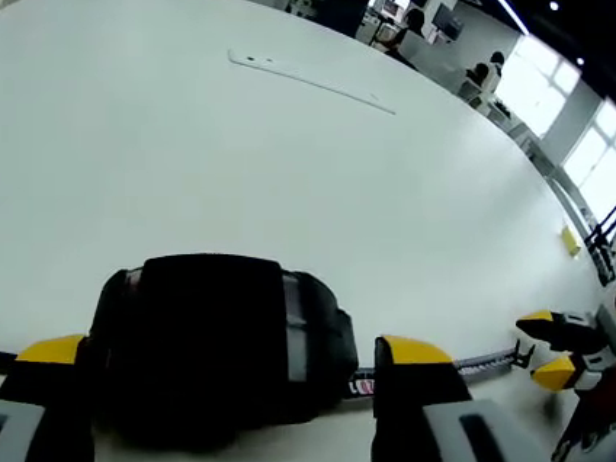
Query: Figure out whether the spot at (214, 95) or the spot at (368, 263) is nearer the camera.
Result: The spot at (368, 263).
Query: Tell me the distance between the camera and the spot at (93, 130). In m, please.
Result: 0.176 m.
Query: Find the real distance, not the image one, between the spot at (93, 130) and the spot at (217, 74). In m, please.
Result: 0.179 m.
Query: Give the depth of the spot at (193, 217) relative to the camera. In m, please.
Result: 0.176 m.
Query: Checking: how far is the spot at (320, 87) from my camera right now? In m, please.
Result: 0.417 m.
